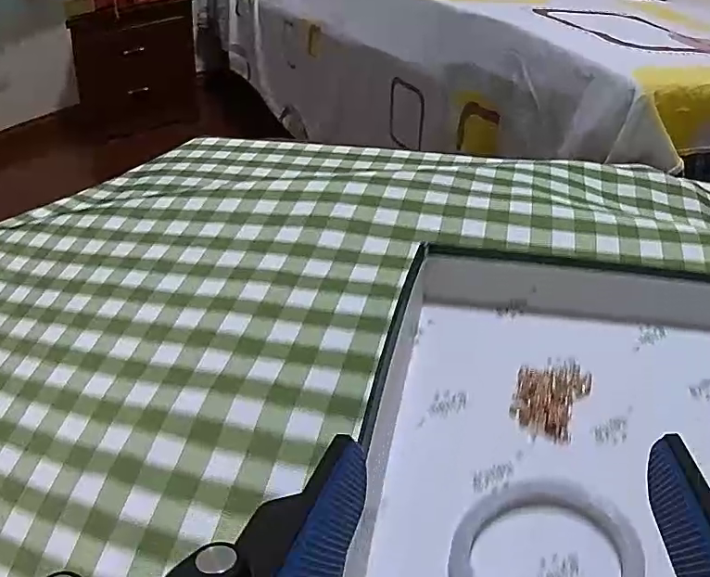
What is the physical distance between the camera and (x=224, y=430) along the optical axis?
0.24 m

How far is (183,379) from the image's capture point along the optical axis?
0.890ft

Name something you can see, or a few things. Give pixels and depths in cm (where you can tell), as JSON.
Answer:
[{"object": "pale bangle", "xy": [548, 574]}, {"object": "white tray", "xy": [657, 287], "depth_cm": 26.7}, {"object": "worktop", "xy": [92, 356], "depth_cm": 29.0}]

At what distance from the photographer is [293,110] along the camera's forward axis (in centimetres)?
133.5

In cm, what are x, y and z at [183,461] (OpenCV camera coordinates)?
(-7.7, 7.2, 23.2)

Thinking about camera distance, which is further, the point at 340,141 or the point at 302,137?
the point at 302,137

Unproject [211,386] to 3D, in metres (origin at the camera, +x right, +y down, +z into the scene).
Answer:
(-0.070, 0.045, 0.267)

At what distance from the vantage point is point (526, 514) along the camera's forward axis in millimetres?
197

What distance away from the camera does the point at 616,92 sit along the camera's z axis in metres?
0.47

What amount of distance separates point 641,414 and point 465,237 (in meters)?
0.17

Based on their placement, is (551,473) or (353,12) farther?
(353,12)

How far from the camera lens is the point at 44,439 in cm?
24.5

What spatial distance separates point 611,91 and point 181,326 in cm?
42.6

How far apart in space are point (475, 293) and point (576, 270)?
0.180 ft

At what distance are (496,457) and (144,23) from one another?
199.6 centimetres

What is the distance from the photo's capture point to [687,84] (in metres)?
0.47

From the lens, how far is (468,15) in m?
0.66
